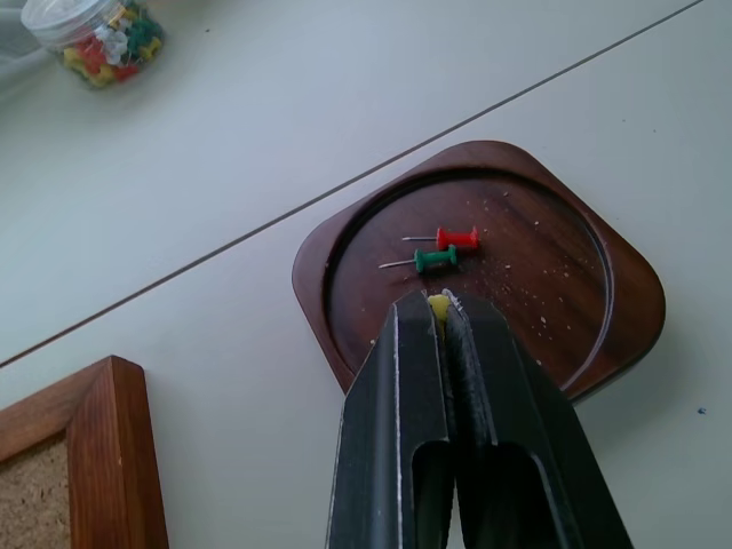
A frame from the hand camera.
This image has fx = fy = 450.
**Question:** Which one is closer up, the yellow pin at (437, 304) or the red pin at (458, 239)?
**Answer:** The yellow pin

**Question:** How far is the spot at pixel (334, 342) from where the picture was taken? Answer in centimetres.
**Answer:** 18.5 centimetres

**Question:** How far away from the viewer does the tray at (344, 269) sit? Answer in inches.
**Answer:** 8.0 inches

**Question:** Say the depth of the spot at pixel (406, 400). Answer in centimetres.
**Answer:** 6.1 centimetres

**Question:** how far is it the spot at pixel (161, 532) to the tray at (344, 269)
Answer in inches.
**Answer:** 5.0 inches

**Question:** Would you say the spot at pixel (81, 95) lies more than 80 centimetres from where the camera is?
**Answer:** Nope

